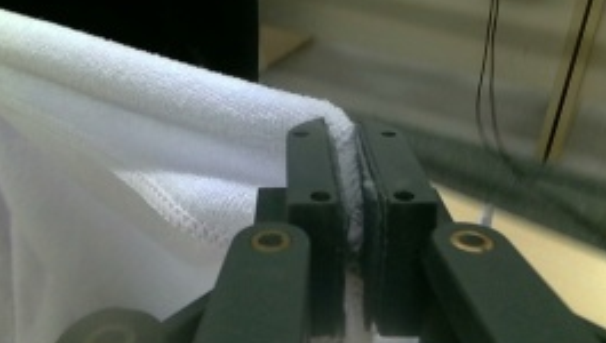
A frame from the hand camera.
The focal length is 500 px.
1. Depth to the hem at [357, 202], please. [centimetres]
9.4 cm from the camera.
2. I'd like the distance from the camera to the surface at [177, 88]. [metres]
0.134 m.
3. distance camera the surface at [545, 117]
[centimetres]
It's roughly 153.1 cm from the lens.
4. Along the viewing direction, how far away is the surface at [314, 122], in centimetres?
About 11.7 cm.
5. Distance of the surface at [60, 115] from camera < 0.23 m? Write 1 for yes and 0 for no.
1
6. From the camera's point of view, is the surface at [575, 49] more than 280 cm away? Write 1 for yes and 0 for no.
0
